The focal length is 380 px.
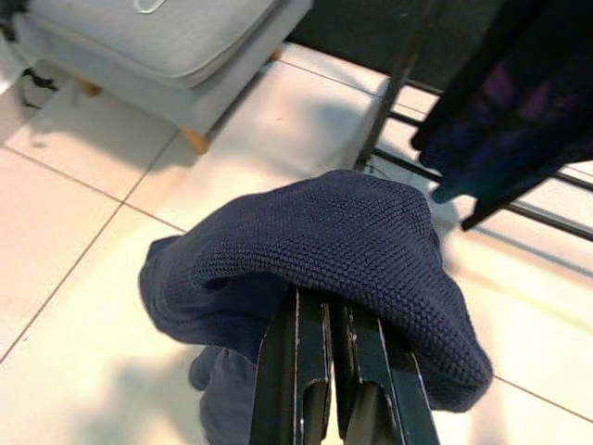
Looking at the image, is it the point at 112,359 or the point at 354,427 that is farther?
the point at 112,359

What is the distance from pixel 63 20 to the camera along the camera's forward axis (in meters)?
0.628

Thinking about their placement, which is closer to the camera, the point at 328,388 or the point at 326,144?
the point at 328,388

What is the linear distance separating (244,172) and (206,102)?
21.9cm

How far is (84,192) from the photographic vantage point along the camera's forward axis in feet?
2.852

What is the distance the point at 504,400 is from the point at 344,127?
2.275 feet

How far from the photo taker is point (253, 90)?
3.314ft

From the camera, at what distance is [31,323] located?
0.747m

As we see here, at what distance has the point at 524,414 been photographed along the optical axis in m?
0.704

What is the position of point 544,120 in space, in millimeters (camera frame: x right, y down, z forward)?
(313, -129, 482)

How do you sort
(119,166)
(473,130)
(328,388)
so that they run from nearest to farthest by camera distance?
(328,388)
(473,130)
(119,166)

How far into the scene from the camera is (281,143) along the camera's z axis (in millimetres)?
943

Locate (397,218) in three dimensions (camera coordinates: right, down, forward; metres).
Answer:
(0.025, -0.001, 0.097)

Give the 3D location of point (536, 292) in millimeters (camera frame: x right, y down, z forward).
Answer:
(502, 150, 799)

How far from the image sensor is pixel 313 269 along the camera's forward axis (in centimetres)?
7.5

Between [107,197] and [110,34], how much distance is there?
15.14 inches

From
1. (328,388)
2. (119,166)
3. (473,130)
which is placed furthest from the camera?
(119,166)

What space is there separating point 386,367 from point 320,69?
3.597ft

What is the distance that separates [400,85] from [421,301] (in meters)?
0.872

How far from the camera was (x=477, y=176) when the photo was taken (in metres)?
0.611

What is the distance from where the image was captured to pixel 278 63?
1058mm

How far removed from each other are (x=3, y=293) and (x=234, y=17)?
2.338 ft

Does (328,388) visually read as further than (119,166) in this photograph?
No
